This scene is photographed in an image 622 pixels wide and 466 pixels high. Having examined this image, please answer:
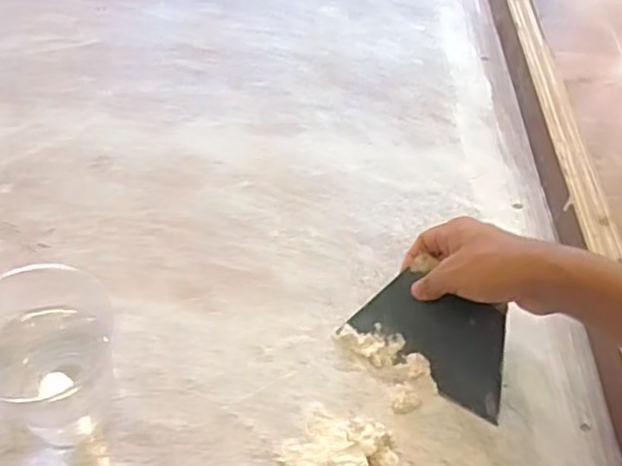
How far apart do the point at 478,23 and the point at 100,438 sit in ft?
2.217

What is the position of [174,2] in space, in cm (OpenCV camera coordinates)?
(-17.5, -29.7, 83.9)

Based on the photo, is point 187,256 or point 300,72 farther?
point 300,72

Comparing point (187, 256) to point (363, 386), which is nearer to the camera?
point (363, 386)

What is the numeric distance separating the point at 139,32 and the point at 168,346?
17.13 inches

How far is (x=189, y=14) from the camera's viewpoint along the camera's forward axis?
825 millimetres

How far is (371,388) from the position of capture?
20.94 inches

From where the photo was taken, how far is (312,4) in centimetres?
86.2

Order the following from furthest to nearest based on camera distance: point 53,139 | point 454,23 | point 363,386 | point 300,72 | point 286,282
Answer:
point 454,23, point 300,72, point 53,139, point 286,282, point 363,386

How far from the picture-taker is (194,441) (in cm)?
49.3

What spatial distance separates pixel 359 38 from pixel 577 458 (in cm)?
54.4

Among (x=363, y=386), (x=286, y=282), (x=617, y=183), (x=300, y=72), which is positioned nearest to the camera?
(x=363, y=386)

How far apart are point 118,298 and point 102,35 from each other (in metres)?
0.387

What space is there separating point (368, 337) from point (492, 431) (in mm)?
121

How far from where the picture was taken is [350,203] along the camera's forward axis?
2.150 ft

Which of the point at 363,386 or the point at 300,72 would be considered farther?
the point at 300,72

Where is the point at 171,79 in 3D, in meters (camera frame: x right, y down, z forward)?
(-0.161, -0.177, 0.753)

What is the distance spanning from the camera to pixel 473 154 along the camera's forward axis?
708 mm

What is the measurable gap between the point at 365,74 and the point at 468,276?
0.373 meters

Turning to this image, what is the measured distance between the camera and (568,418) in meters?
0.532

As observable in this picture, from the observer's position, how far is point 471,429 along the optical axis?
1.700 ft

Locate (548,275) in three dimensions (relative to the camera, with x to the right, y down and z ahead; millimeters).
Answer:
(156, 28, 437)

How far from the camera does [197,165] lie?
0.672m
